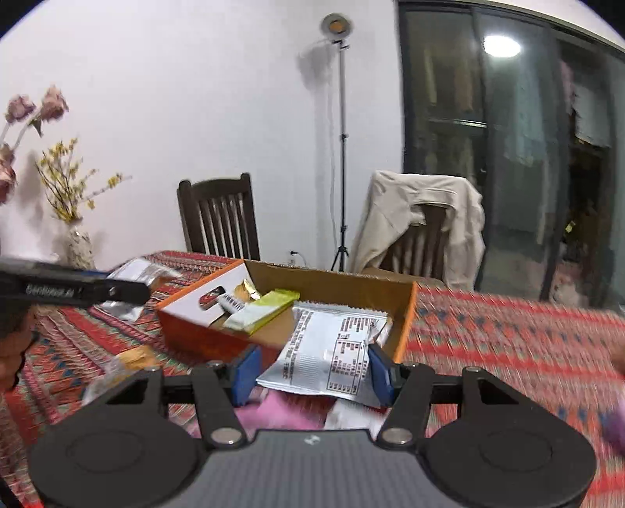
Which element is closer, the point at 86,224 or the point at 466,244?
the point at 86,224

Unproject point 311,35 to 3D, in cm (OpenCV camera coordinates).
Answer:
(-1.0, -172.2, 147.7)

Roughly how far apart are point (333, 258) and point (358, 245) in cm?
78.6

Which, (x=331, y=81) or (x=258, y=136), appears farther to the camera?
(x=331, y=81)

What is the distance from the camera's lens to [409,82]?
149.0 centimetres

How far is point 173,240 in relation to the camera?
0.934 meters

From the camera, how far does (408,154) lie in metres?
1.686

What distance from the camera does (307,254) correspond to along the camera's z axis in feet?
6.464

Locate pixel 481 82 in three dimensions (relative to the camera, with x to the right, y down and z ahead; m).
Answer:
(1.103, -1.317, 1.327)

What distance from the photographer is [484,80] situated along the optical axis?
4.199ft

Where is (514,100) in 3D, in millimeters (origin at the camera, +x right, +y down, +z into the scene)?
(1554, -1407, 1496)

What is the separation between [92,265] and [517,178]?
2.567 metres

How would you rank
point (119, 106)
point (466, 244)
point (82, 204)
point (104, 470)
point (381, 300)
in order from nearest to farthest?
point (104, 470) → point (381, 300) → point (82, 204) → point (119, 106) → point (466, 244)

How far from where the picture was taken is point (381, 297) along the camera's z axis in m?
0.460

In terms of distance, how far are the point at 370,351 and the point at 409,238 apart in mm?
1164

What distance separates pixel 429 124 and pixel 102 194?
194.0 centimetres

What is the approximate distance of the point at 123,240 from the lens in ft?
2.450

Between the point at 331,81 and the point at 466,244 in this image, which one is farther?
the point at 331,81

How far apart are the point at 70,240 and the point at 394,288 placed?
692 millimetres

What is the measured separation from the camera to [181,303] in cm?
40.3

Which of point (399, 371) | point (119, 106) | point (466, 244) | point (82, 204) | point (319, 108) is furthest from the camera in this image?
point (319, 108)

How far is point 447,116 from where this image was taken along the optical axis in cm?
161.4

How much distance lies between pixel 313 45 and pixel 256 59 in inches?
29.20
